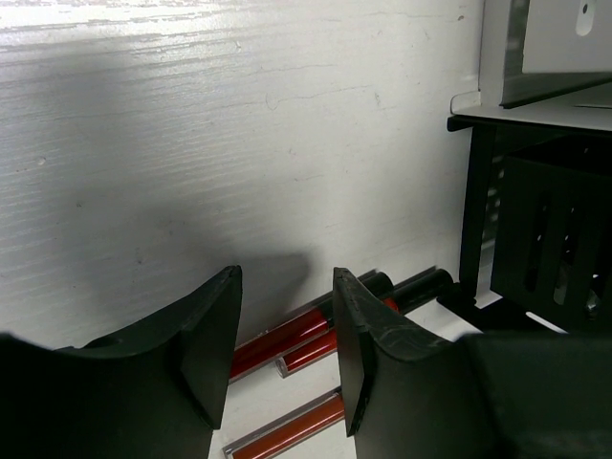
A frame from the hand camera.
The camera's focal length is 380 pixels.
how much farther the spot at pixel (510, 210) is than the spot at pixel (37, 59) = 73 mm
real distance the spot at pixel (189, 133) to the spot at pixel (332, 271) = 88 mm
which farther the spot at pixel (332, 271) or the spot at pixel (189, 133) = The spot at pixel (332, 271)
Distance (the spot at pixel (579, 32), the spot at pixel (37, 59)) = 172 mm
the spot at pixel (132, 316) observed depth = 137 mm
